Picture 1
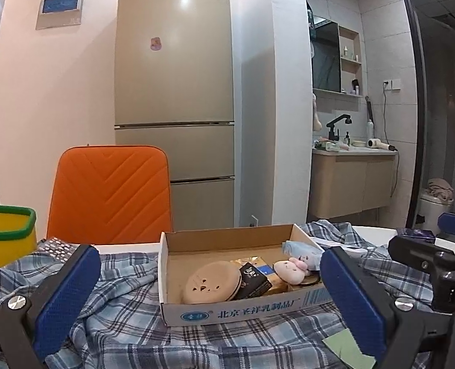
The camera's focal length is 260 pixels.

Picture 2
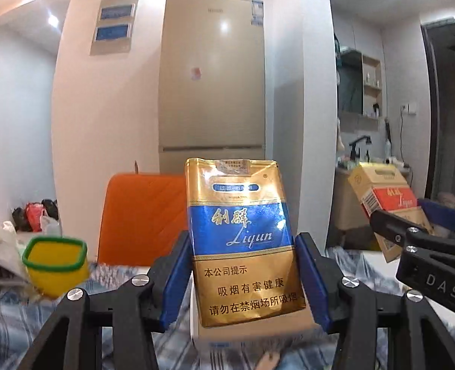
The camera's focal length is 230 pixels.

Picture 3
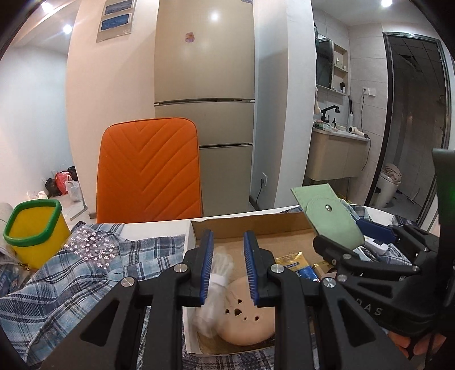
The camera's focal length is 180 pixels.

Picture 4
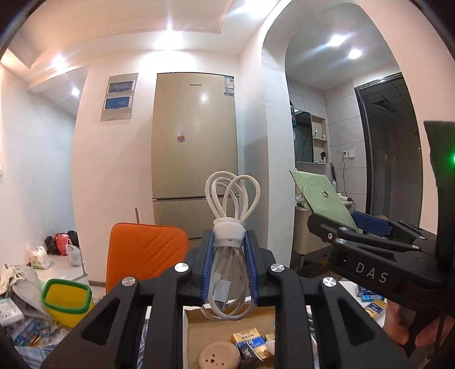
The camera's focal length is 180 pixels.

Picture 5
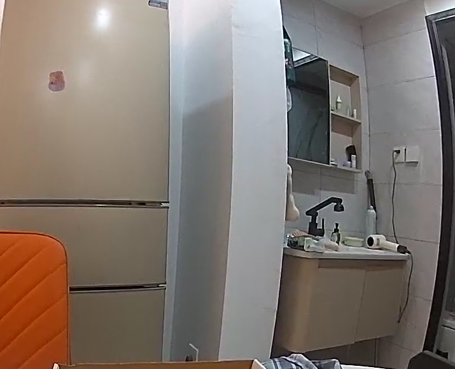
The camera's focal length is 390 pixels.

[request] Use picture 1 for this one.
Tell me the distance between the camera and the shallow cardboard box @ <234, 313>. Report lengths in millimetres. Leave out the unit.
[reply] 281
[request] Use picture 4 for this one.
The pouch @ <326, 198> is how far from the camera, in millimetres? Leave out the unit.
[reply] 169
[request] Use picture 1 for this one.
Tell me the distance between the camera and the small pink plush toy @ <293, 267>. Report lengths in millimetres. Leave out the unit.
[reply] 324
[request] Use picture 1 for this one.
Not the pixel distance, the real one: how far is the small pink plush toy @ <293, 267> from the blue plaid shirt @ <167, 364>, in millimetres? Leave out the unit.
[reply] 196
